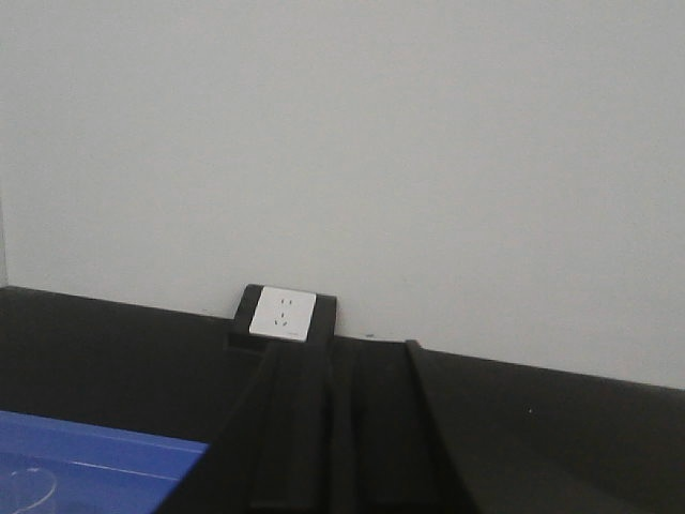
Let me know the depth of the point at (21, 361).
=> 69.3 centimetres
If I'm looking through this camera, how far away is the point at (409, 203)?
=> 77.4 centimetres
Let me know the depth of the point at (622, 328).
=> 77.9 centimetres
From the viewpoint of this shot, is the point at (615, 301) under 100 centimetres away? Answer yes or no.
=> yes
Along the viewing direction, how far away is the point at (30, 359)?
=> 70.0 centimetres
